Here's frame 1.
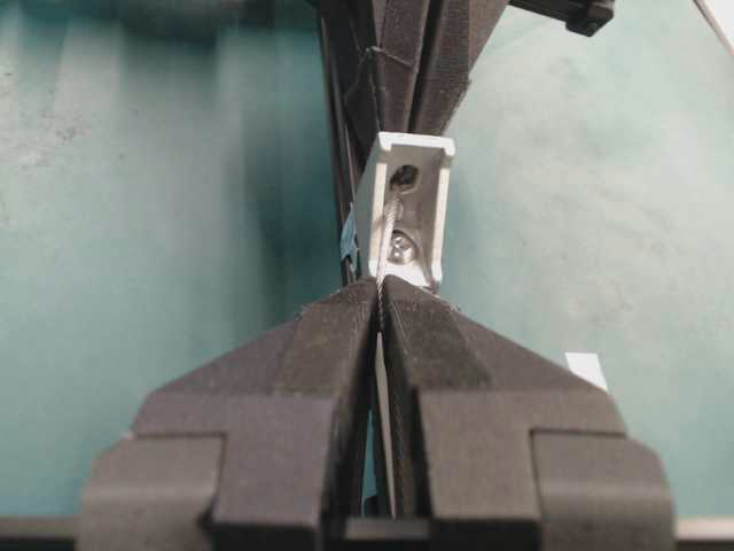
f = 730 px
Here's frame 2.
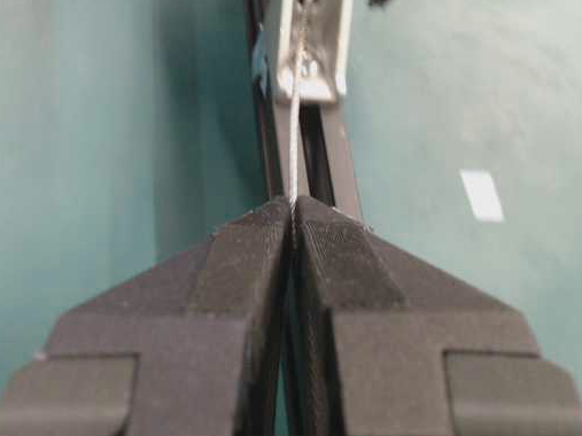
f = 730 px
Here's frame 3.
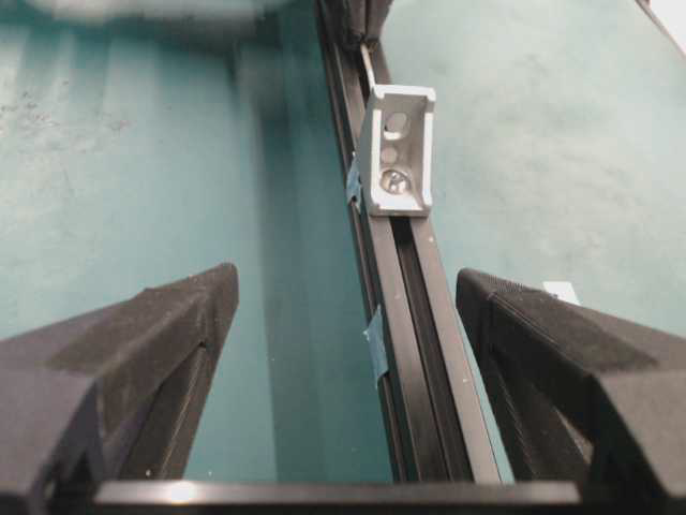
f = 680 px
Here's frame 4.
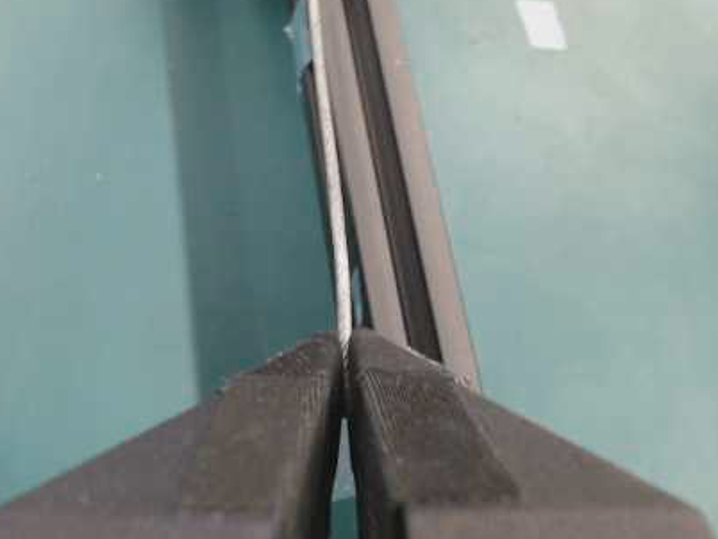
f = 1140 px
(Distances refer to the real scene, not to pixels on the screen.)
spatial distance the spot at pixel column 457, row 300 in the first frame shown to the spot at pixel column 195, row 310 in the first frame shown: 10.1 cm.
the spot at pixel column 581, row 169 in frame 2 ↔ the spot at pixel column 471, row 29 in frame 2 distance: 6.9 cm.
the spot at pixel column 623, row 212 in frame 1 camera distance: 27.2 cm.
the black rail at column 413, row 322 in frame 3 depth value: 18.4 cm.
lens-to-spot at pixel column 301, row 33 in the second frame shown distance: 19.8 cm.
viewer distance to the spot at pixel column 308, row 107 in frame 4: 26.0 cm.
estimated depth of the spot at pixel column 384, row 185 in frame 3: 20.9 cm.
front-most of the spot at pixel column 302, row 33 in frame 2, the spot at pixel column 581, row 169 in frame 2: The spot at pixel column 302, row 33 in frame 2.
